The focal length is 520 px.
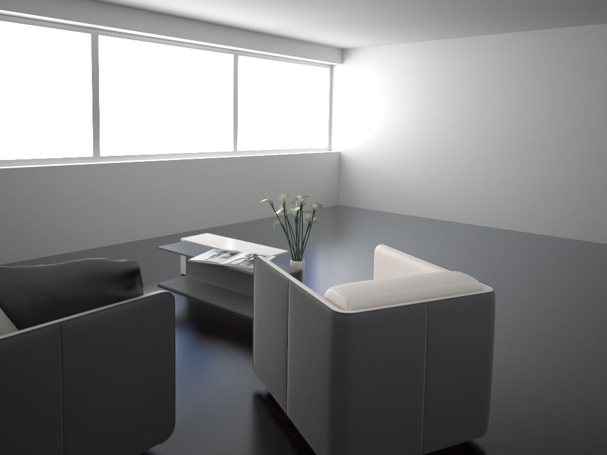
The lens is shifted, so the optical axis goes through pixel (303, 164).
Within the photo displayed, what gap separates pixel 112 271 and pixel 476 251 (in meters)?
4.47

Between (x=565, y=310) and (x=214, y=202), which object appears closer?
(x=565, y=310)

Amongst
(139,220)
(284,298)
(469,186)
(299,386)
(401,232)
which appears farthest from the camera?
(469,186)

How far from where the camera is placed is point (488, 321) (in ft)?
6.88

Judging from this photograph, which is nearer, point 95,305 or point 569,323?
point 95,305

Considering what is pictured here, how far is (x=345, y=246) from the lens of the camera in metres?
5.65

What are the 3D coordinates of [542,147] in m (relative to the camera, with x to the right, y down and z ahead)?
(2.93, -0.21, 6.39)

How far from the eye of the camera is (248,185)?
6940 millimetres

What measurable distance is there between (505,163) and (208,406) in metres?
5.35

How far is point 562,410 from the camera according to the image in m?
2.45

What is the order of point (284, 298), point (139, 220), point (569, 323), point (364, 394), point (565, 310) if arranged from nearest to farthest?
point (364, 394) < point (284, 298) < point (569, 323) < point (565, 310) < point (139, 220)

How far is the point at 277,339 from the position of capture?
2.33 m

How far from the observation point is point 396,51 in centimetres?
765

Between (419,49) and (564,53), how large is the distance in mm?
1913

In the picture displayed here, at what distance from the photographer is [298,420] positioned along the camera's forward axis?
7.04 feet

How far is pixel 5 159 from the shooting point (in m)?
4.89

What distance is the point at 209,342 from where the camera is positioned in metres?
3.14

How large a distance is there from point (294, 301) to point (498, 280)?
2925mm

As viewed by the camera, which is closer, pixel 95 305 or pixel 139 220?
pixel 95 305

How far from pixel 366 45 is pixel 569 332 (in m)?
5.41

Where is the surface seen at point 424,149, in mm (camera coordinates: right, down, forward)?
(1719, -227, 7438)

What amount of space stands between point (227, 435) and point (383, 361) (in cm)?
81

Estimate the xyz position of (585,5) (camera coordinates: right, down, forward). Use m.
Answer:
(2.71, -1.54, 5.01)
